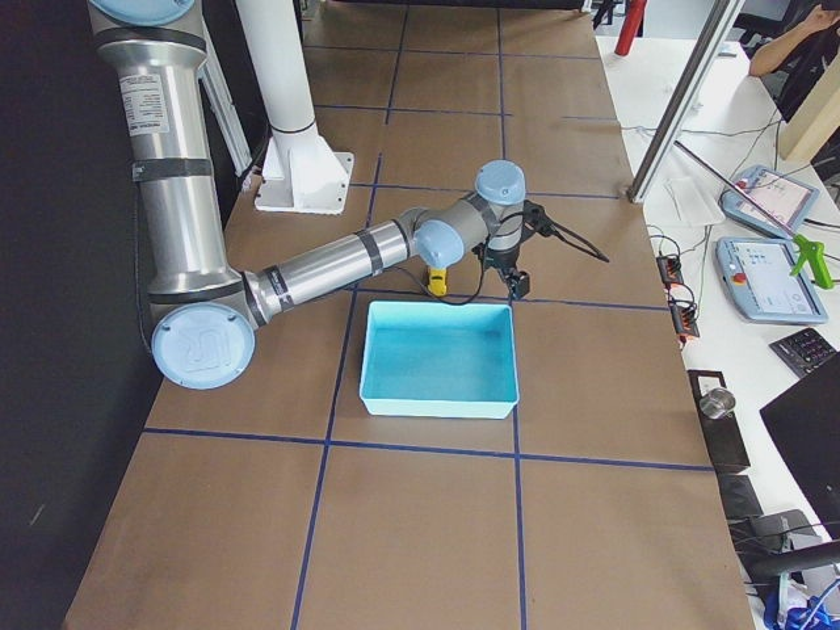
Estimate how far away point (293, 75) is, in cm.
116.2
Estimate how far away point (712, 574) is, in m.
0.883
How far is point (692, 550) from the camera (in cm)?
90.6
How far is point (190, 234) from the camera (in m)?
0.590
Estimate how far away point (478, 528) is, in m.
0.930
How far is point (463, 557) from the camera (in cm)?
89.9
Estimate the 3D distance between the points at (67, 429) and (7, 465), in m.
0.148
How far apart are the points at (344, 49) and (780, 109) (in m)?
1.738
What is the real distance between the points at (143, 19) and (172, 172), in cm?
15.6
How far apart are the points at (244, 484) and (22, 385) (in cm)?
41.9
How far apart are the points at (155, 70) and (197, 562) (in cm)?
82.4
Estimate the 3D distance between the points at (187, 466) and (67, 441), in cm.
22.3
